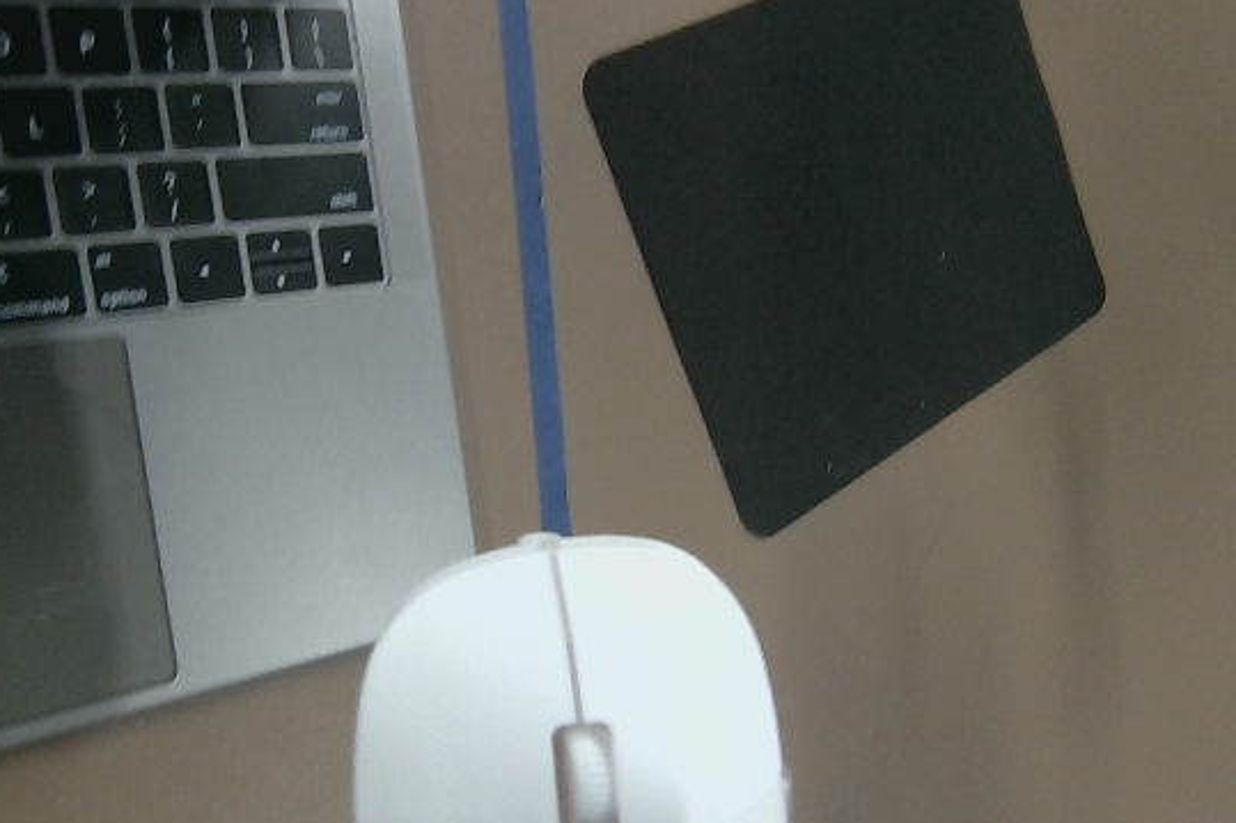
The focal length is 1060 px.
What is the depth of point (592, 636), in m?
0.139
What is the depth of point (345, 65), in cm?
28.6
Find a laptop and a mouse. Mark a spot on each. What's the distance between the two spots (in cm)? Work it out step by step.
Laptop: at (118, 445), depth ≈ 26.1 cm
Mouse: at (572, 778), depth ≈ 13.5 cm
Difference across the image ≈ 10.9 cm
Depth difference = 26.1 - 13.5 = 12.6 cm
Straight-line distance = √(difference across the image² + depth difference²) = √(10.9² + 12.6²) = 16.7 cm
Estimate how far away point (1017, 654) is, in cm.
42.0
